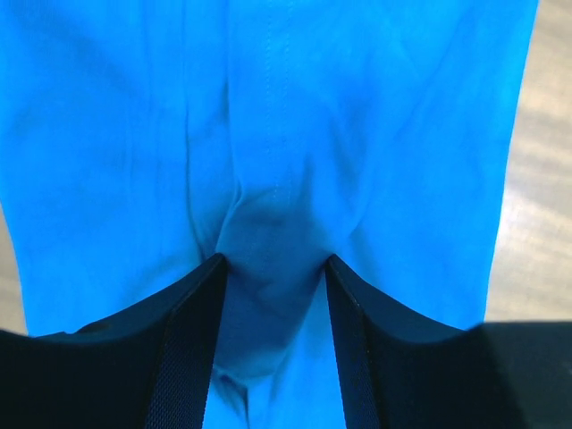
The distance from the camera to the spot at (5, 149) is 5 in.
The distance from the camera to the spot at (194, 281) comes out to 4 in.
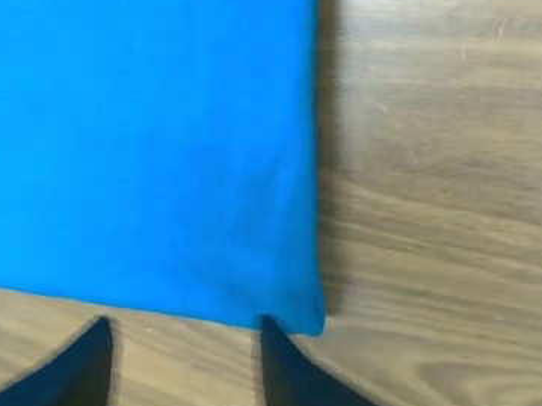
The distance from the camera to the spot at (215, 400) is 8 in.
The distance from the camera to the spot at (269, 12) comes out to 6 in.
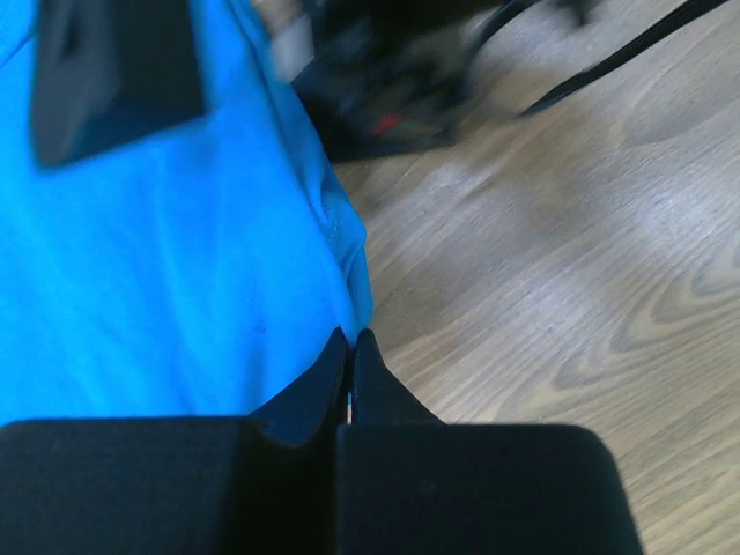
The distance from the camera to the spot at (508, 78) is 7 in.
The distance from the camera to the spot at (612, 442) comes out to 8 in.
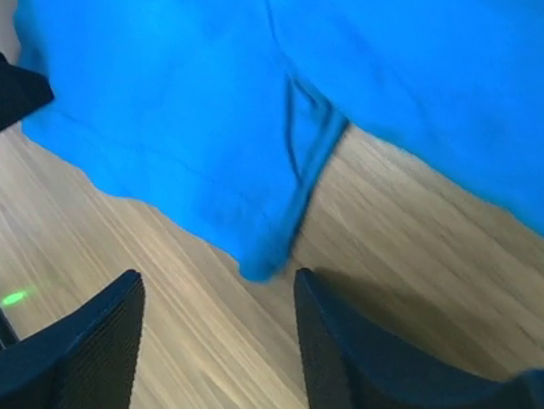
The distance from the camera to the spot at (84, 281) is 10 in.
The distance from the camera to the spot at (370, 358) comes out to 3 in.
